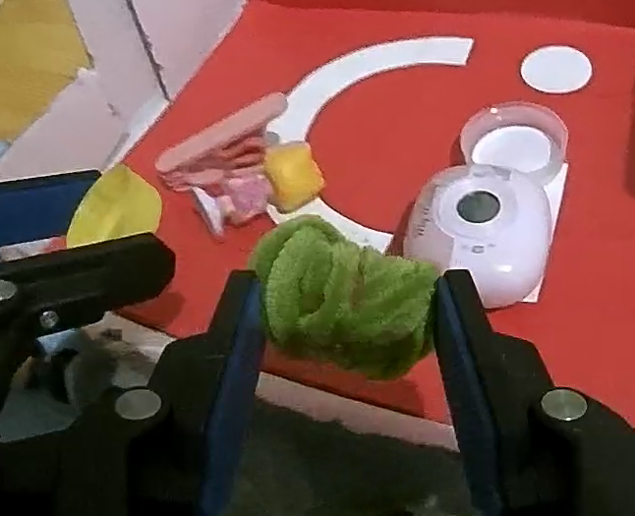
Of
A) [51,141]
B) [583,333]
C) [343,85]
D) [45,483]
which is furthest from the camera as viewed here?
[343,85]

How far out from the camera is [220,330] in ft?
0.335

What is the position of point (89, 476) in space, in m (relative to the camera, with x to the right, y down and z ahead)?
(-0.028, 0.028, 0.069)

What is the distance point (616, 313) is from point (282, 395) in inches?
4.12

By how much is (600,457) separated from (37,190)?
0.154 meters

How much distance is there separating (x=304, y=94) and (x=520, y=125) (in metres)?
0.101

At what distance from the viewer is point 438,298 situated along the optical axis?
11.3 centimetres

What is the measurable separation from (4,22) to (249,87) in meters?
0.288

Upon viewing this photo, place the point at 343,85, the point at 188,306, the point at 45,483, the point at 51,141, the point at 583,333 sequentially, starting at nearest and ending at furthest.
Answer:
the point at 45,483 < the point at 583,333 < the point at 188,306 < the point at 51,141 < the point at 343,85

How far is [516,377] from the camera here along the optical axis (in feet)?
0.290

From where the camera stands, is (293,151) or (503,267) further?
(293,151)

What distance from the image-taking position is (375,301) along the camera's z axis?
4.58 inches

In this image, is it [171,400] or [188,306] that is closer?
[171,400]

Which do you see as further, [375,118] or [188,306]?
[375,118]

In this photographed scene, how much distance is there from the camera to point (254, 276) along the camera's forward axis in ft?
0.390

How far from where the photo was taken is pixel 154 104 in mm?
292

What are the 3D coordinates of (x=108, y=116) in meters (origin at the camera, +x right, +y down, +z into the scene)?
(-0.098, -0.063, 0.265)

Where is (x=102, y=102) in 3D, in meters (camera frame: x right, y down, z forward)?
(-0.099, -0.068, 0.260)

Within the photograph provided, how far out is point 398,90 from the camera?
0.860ft

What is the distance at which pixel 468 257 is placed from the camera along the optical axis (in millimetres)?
175

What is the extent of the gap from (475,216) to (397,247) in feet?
0.123

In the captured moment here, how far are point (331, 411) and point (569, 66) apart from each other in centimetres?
19.4

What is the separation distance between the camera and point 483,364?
9.2 cm
